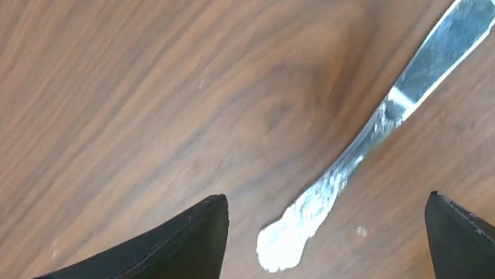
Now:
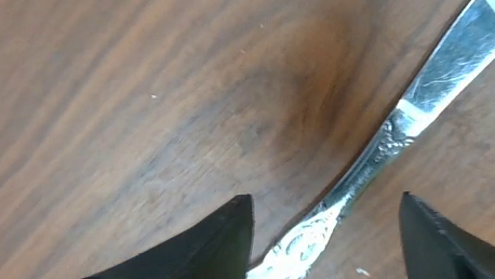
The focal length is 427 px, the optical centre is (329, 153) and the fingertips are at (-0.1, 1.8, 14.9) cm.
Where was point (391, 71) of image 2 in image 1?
[385, 66]
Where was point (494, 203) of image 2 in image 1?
[469, 176]
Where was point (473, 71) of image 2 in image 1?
[449, 68]
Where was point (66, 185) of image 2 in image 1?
[130, 152]
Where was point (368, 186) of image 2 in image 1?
[366, 158]
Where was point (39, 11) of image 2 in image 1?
[121, 17]
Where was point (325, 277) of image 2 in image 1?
[331, 235]
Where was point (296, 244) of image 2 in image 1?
[308, 206]
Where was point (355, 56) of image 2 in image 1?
[356, 54]
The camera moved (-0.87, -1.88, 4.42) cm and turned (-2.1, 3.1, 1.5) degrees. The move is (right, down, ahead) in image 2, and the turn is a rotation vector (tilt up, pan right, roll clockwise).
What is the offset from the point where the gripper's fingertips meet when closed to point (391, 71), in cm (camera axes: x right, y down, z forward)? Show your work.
Same point in image 1: (385, 66)
Lens distortion: small
Without the rotation = (385, 66) rotated by (2.1, -3.1, -1.5) degrees = (360, 49)
Shift in x = 360 - 391 = -31 px
Pixels from centre = 360 - 329 = 31 px
Depth = (focal length * move right - pixels from centre * move ahead) / shift = (427 * (-0.87) - 31 * 4.42) / (-31) = (-371.49 - 137.02) / (-31) = -508.51 / (-31) = 16.4 cm
Right of the camera = (x - centre x) * depth / focal length = (391 - 329) * 16.4 / 427 = 2.4 cm
Down from the camera = (y - centre y) * depth / focal length = (71 - 153) * 16.4 / 427 = -3.1 cm
From the fingertips = (right, down, depth) - fingertips = (2.4, -3.1, 16.4) - (-0.1, 1.8, 14.9) = (2.5, -4.9, 1.5) cm
Would closing now pinch that exact spot? no
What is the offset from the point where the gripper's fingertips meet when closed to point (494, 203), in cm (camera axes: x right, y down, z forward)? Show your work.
Same point in image 1: (469, 176)
Lens distortion: small
Without the rotation = (469, 176) rotated by (2.1, -3.1, -1.5) degrees = (444, 157)
Shift in x = 444 - 494 = -50 px
Pixels from centre = 444 - 329 = 115 px
Depth = (focal length * move right - pixels from centre * move ahead) / shift = (427 * (-0.87) - 115 * 4.42) / (-50) = (-371.49 - 508.3) / (-50) = -879.79 / (-50) = 17.6 cm
Right of the camera = (x - centre x) * depth / focal length = (494 - 329) * 17.6 / 427 = 6.8 cm
Down from the camera = (y - centre y) * depth / focal length = (203 - 153) * 17.6 / 427 = 2.1 cm
From the fingertips = (right, down, depth) - fingertips = (6.8, 2.1, 17.6) - (-0.1, 1.8, 14.9) = (6.9, 0.3, 2.7) cm
Would closing now pinch that exact spot? no
